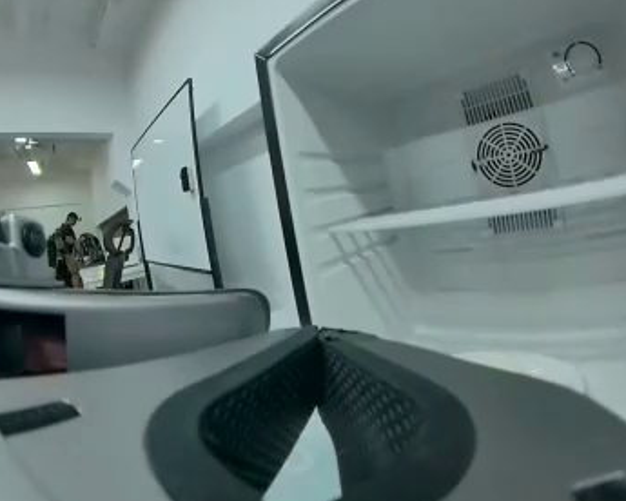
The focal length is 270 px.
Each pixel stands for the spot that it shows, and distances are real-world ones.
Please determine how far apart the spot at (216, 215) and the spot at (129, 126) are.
1.64 m
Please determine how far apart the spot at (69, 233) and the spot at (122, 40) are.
2.07 m
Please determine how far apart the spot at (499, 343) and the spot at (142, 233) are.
2.09 m
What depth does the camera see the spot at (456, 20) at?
0.18 m
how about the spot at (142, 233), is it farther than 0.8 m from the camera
yes
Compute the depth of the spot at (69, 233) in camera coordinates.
2.41 m
